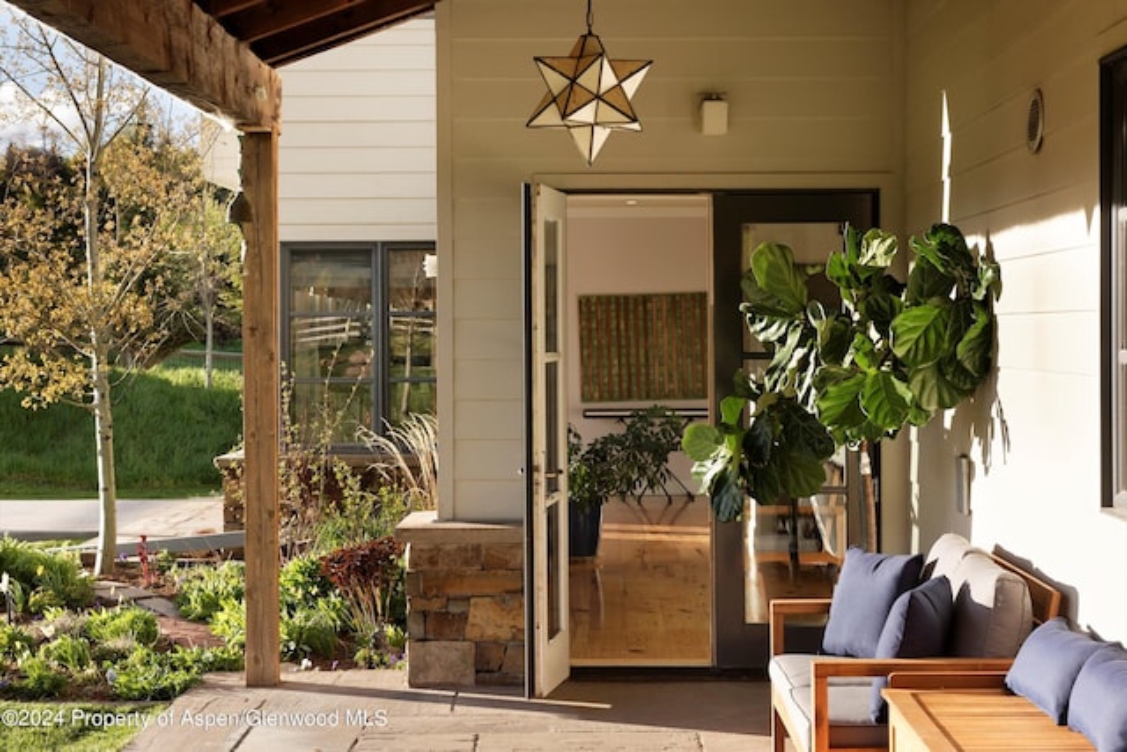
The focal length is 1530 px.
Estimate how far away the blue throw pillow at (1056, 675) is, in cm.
401.2
